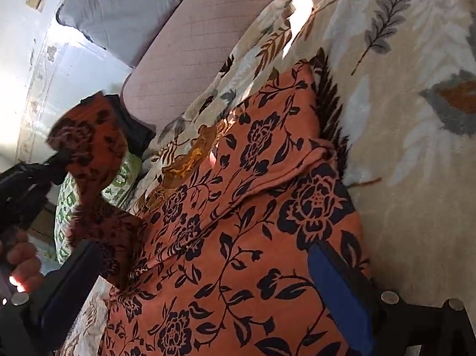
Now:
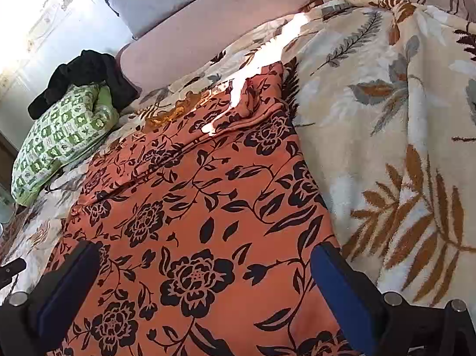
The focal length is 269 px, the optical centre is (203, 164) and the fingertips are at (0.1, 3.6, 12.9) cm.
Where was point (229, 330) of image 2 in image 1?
out of view
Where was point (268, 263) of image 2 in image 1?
out of view
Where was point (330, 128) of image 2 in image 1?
[412, 202]
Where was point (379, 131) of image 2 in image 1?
out of view
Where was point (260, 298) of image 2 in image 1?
out of view
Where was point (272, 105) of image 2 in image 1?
[309, 153]
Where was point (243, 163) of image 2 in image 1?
[280, 266]
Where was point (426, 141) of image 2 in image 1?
out of view
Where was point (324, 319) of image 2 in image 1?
out of view
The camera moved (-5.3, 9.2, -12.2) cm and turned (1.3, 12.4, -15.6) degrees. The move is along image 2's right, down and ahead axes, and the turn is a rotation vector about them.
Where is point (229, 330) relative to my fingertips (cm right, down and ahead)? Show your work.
Match in image 1: out of view, so can't triangulate
Estimated depth: about 17.9 cm
Right of the camera: about 2.0 cm
Down from the camera: about 12.9 cm
Offset = (right, down, depth) - fingertips = (2.0, 12.9, 17.9) - (0.1, 3.6, 12.9) = (1.9, 9.3, 5.0) cm
Between the fingers? no
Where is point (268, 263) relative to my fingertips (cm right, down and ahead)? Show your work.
Match in image 1: out of view, so can't triangulate
Estimated depth: about 20.0 cm
Right of the camera: about 5.2 cm
Down from the camera: about 7.9 cm
Offset = (right, down, depth) - fingertips = (5.2, 7.9, 20.0) - (0.1, 3.6, 12.9) = (5.1, 4.3, 7.1) cm
Between the fingers? no
